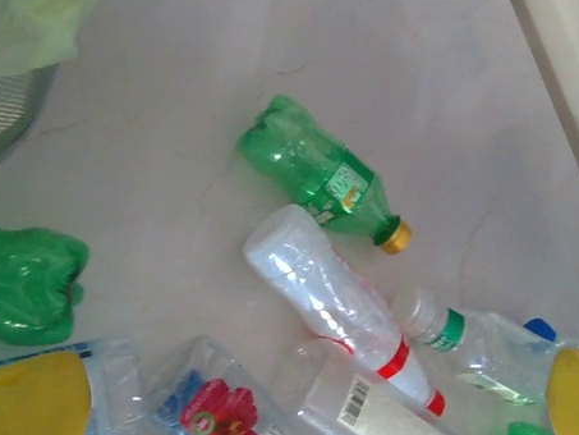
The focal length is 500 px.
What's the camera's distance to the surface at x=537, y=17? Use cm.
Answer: 77.6 centimeters
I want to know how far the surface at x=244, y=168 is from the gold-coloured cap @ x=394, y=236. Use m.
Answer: 0.134 meters
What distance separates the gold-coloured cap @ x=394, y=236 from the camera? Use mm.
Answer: 411 millimeters
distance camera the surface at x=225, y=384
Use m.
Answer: 0.298 meters
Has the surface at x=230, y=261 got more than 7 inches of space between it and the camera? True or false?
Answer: True
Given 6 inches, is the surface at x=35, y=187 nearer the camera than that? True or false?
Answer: False
